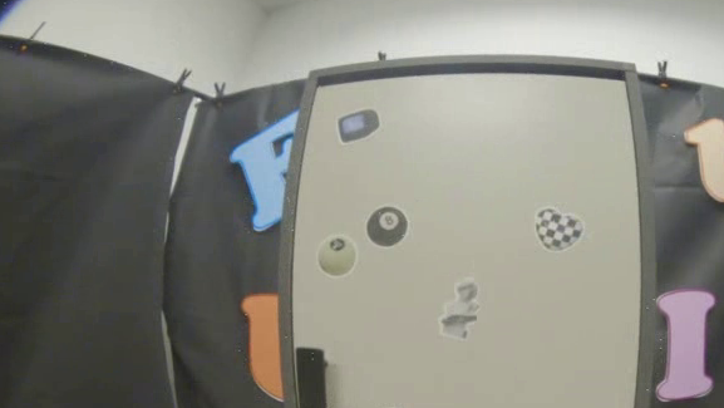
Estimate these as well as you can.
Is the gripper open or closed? Can't tell; the gripper's fingers aren't clearly visible
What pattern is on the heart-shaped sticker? A black and white checkerboard
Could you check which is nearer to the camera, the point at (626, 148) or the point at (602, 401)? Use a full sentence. Of the point at (626, 148) and the point at (602, 401), the lower depth value goes to the point at (602, 401).
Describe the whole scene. A pale panel with a dark grey frame fills much of the view, with several cut-out pictures stuck on it. Dark sheets hang behind it, held up by clips, with large colourful letters on them. A plain white wall shows above the sheets.
